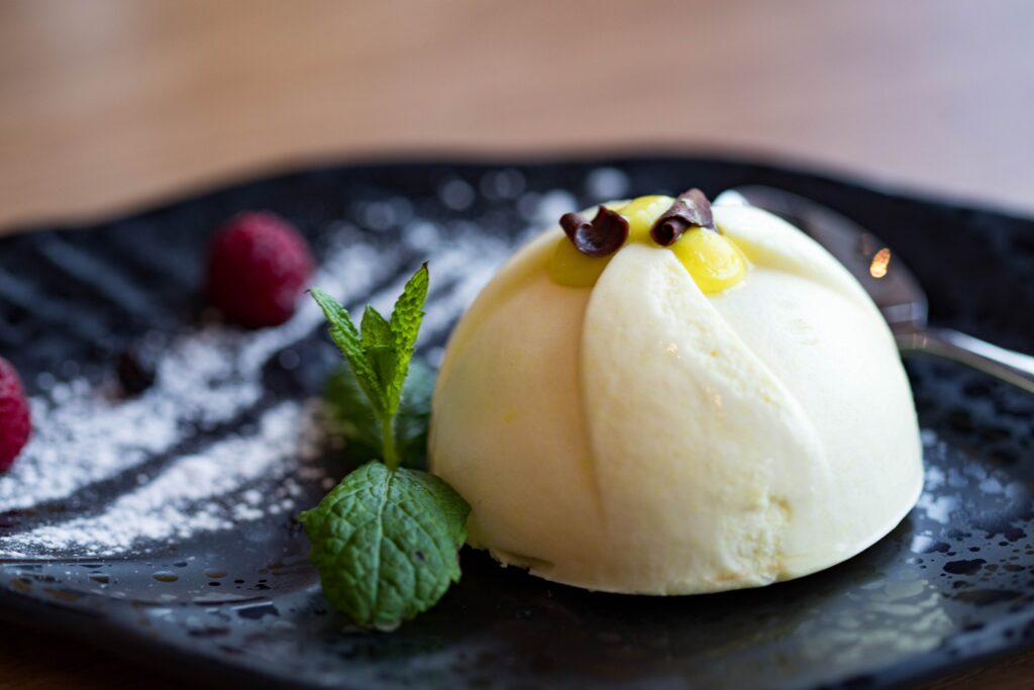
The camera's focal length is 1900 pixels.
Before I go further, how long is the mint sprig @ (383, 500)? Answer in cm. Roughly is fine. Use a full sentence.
The estimated length of the mint sprig @ (383, 500) is 5 centimeters.
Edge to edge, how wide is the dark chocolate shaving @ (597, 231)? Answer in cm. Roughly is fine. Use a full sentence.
The width of the dark chocolate shaving @ (597, 231) is 1 centimeter.
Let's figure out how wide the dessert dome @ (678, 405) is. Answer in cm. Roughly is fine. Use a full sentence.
In reality, the dessert dome @ (678, 405) is 7 centimeters wide.
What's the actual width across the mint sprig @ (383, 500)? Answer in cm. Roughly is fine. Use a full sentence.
The physical width of the mint sprig @ (383, 500) comes out to 2 centimeters.
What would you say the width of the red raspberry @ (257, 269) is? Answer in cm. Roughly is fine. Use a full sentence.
The real width of the red raspberry @ (257, 269) is roughly 2 centimeters.
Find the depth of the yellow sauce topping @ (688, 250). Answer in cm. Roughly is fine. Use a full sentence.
In camera coordinates, the yellow sauce topping @ (688, 250) has a depth of 29 centimeters.
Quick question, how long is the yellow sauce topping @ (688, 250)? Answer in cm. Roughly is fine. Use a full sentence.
The physical length of the yellow sauce topping @ (688, 250) comes to roughly 3 centimeters.
